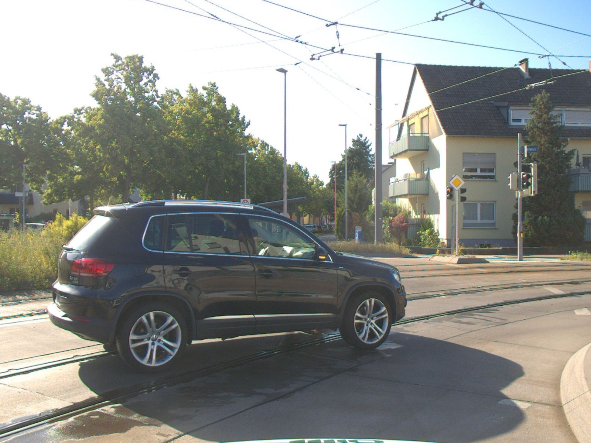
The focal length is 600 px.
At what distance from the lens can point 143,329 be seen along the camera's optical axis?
5879mm

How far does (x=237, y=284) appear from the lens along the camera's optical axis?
6.33 metres

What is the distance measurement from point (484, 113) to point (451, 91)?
305cm

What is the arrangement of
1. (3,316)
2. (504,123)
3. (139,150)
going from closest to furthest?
(3,316)
(504,123)
(139,150)

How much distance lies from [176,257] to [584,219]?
3000cm

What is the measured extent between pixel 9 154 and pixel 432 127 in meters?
31.6

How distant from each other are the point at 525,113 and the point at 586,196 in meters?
6.11

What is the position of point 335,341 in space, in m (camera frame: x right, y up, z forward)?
(0.47, -1.33, 6.92)

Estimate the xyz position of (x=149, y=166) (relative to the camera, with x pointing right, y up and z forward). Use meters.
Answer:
(-10.96, 3.92, 45.03)

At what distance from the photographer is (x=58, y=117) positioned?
42.6 metres

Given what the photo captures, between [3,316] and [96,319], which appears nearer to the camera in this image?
[96,319]

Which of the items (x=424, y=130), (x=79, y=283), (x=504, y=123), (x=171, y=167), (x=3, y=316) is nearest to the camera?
(x=79, y=283)

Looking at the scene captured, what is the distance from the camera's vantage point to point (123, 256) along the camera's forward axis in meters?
5.89

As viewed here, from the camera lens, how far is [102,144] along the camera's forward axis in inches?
1649

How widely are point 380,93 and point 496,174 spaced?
9.63 meters

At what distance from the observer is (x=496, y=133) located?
35236mm

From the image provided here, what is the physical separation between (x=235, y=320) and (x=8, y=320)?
178 inches

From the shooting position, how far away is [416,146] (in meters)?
38.4

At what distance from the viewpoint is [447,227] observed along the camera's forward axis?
116 ft

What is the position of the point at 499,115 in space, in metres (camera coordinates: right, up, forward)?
(12.65, 6.25, 36.67)

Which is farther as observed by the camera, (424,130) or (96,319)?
(424,130)

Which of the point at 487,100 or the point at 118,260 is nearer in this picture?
the point at 118,260

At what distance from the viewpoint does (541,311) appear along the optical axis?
9.98m
